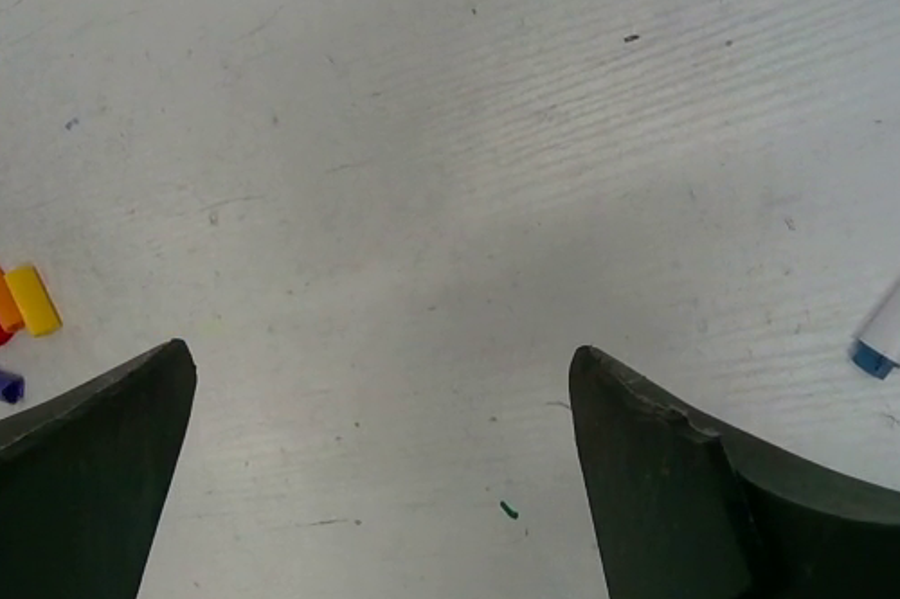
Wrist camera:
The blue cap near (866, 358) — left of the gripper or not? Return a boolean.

False

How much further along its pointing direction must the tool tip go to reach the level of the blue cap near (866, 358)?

35 mm

